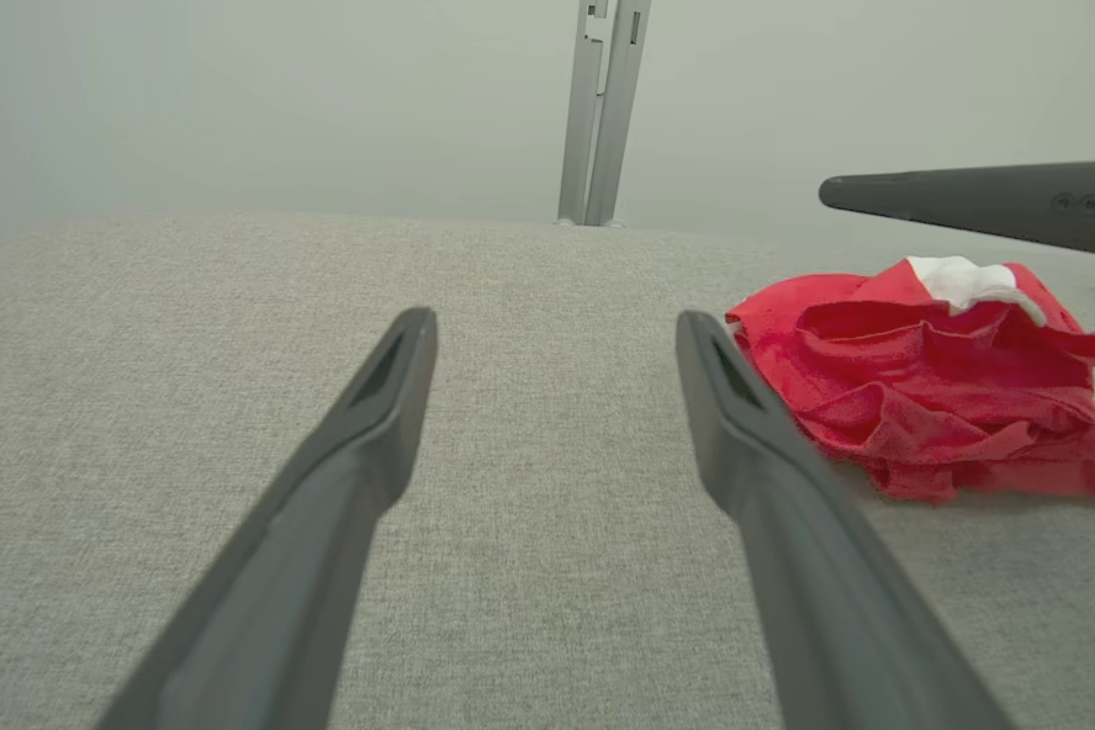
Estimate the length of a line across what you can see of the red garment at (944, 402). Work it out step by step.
Actual size ≈ 8.5 cm
Edges: (944, 301), (944, 500)
Size in the image = 500 − 301 = 199 px
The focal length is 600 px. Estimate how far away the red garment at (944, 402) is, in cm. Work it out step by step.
Depth = focal length × actual size ÷ size in the image = 600 × 8.5 ÷ 199 = 25.6 cm
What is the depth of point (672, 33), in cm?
69.9
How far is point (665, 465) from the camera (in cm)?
26.2
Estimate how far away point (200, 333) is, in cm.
31.8
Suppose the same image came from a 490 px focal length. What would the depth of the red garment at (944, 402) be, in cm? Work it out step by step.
Depth = focal length × actual size ÷ size in the image = 490 × 8.5 ÷ 199 = 20.9 cm
